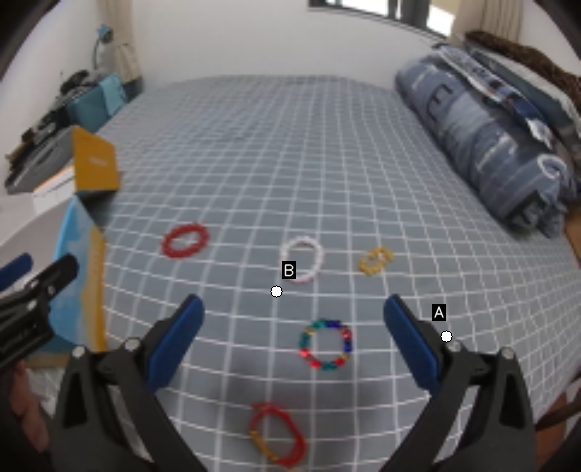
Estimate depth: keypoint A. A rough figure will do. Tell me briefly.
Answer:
About 24 centimetres from the camera.
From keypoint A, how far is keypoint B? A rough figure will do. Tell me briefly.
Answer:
Somewhere around 25 centimetres.
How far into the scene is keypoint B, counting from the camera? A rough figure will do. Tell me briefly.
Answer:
Maybe 28 centimetres.
